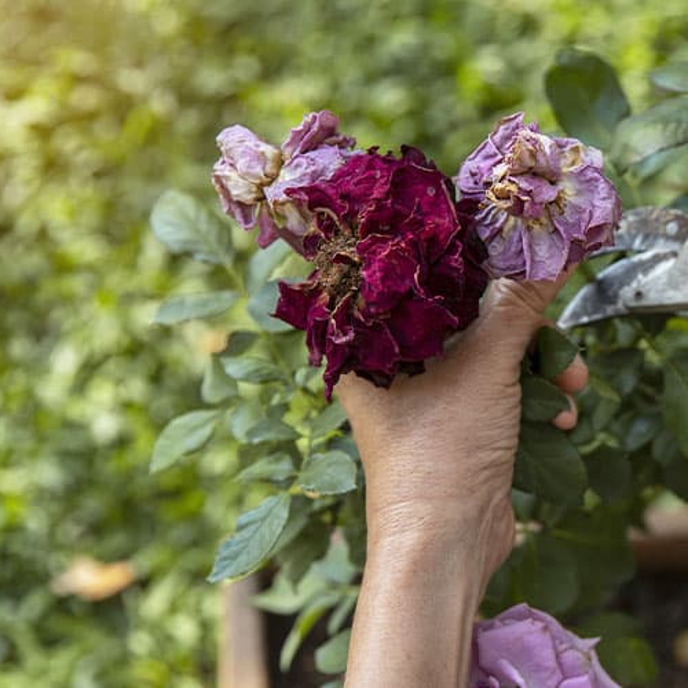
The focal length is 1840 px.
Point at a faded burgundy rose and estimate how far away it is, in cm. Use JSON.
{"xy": [381, 267], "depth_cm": 57.4}
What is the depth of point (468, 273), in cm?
59.8
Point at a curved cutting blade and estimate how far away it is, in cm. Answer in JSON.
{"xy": [614, 288], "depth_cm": 69.1}
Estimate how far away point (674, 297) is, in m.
0.676
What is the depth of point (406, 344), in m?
0.587
